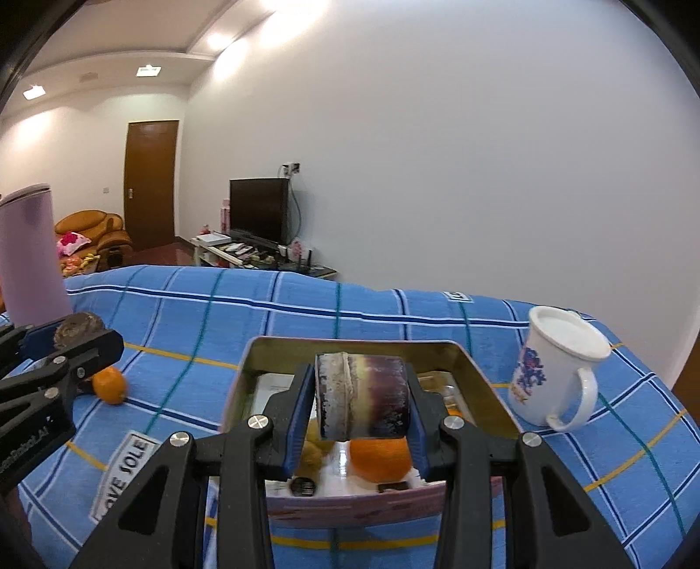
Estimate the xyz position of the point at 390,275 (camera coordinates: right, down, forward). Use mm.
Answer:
(195, -135, 1393)

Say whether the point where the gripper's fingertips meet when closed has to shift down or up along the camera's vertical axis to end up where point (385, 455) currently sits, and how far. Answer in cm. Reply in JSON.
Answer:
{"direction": "down", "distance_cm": 5.8}

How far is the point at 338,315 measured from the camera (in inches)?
11.70

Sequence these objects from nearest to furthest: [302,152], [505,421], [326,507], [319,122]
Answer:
[326,507] < [505,421] < [319,122] < [302,152]

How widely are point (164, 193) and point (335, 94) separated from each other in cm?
346.9

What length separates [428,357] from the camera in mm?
263

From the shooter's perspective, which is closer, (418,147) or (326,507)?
(326,507)

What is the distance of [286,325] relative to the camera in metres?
0.29

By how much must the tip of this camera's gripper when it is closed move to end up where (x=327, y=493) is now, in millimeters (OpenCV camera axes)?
(-18, 90, 15)

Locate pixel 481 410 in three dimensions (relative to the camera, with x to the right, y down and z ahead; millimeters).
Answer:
(111, 94, 201)

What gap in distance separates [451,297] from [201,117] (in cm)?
380.9

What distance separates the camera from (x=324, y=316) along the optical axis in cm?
29.6

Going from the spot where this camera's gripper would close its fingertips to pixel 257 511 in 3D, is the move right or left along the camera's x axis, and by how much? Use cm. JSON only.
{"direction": "left", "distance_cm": 2.3}

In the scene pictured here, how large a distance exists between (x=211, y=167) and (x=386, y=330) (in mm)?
3088

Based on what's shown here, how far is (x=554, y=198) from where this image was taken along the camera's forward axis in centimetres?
78.5

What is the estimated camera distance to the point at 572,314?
0.737ft

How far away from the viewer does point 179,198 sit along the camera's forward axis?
3343 mm

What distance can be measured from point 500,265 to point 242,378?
111.2 centimetres

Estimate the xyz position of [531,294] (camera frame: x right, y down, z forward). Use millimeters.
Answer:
(747, -30, 954)

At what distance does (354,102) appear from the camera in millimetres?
1223

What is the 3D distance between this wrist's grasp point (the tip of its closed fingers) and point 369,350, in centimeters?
12.1

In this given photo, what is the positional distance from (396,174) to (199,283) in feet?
3.82

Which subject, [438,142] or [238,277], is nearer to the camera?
[238,277]

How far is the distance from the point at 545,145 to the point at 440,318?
3.362ft

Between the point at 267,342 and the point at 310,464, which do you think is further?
the point at 267,342

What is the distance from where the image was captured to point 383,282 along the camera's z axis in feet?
4.71

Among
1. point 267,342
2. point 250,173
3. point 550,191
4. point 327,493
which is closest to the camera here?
point 327,493
